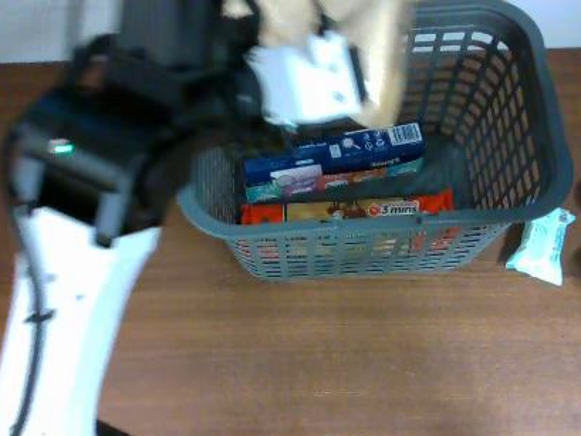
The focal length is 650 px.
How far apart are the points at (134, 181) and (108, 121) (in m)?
0.034
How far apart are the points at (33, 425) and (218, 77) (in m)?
0.250
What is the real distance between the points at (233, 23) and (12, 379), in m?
0.286
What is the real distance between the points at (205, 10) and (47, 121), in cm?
10.8
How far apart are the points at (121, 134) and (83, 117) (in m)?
0.024
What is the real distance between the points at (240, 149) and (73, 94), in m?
0.178
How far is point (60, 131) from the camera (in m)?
0.344
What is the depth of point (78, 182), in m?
0.346
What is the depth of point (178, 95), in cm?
37.2
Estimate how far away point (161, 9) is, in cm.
35.2
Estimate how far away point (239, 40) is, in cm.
47.6
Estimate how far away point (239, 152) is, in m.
0.515
